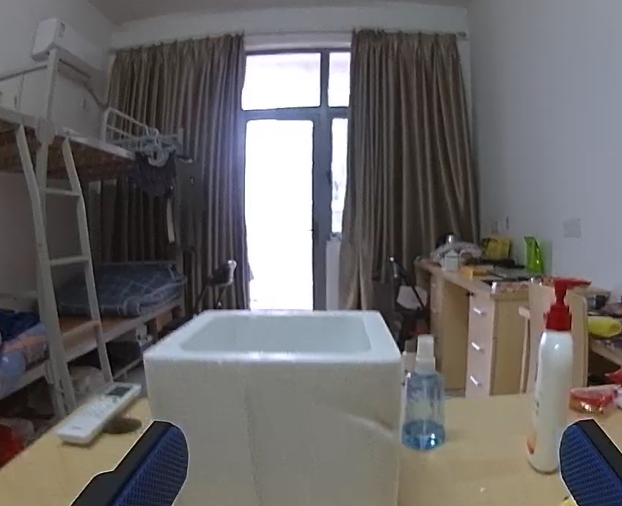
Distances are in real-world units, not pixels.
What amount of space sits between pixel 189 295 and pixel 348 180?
1634 millimetres

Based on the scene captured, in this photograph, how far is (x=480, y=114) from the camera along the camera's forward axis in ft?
11.290

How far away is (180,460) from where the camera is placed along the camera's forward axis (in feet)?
0.337

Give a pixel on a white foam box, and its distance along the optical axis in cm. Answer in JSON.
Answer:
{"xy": [281, 426], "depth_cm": 28.3}

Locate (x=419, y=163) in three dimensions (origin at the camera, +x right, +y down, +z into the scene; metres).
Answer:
(0.883, -0.753, 3.637)

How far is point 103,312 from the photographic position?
9.375 feet

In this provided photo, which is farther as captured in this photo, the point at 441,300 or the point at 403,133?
the point at 403,133

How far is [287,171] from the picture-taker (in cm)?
391.8

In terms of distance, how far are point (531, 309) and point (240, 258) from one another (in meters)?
2.889

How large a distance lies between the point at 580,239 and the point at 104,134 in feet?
8.845

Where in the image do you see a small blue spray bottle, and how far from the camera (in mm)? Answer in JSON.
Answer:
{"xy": [422, 405], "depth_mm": 457}

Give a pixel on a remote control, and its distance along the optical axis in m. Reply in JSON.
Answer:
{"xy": [97, 413], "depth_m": 0.516}

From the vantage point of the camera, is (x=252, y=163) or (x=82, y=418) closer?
(x=82, y=418)

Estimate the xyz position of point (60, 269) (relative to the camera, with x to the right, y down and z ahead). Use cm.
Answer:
(-197.1, 8.5, 315.1)

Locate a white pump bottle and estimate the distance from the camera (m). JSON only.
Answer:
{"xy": [551, 390], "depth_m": 0.373}

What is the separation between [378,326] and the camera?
1.238ft

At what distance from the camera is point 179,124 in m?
3.767

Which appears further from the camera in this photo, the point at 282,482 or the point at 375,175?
the point at 375,175

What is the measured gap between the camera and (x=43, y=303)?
1.627 meters

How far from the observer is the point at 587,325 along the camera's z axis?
0.869 m

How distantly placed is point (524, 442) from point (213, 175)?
359.5 centimetres
